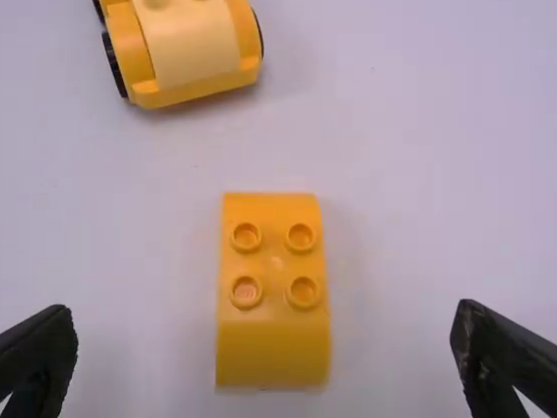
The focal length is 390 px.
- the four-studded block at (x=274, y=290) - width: 3.0 cm
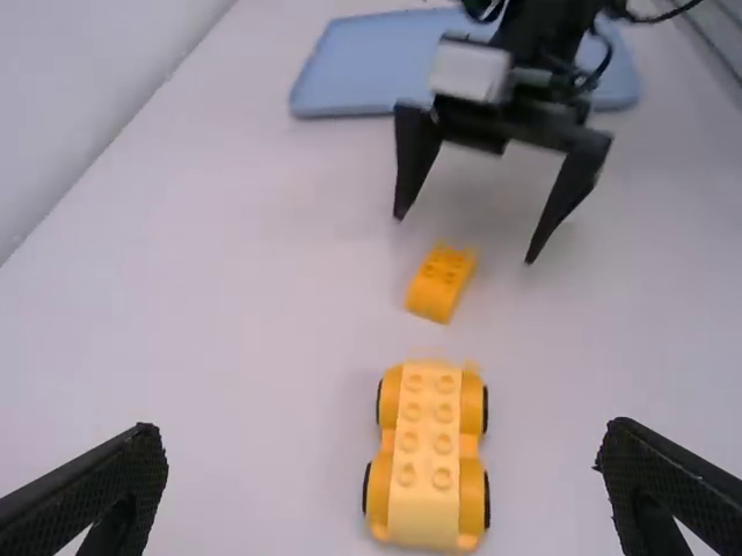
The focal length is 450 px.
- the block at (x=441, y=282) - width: 3.4 cm
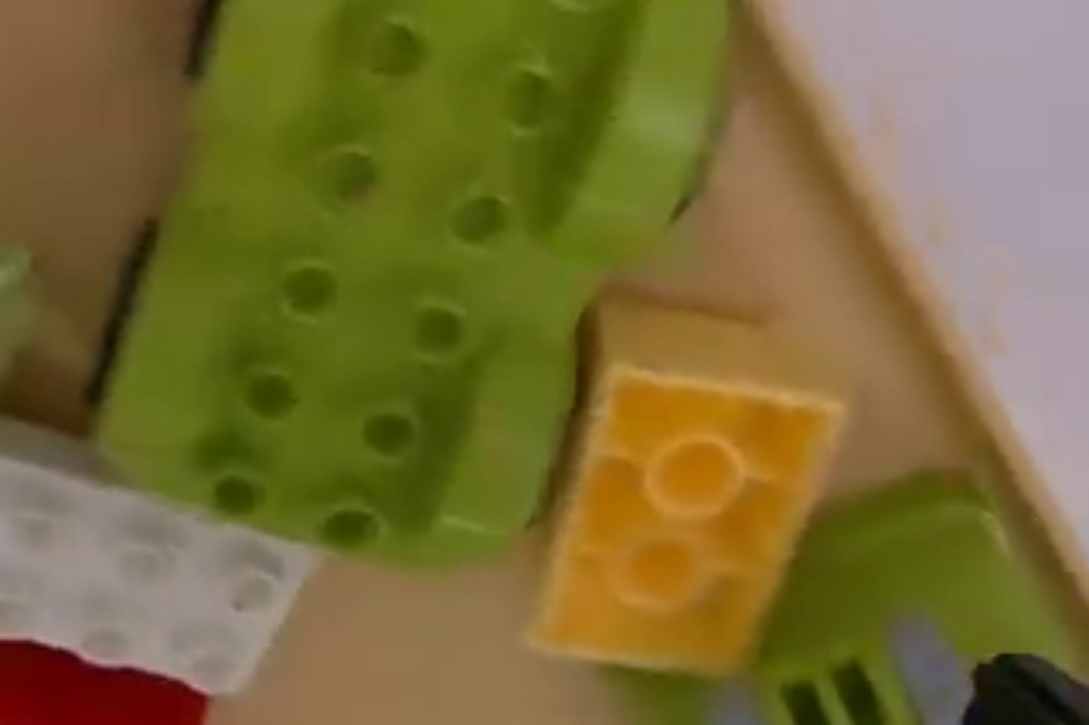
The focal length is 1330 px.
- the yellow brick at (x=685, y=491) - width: 3.3 cm
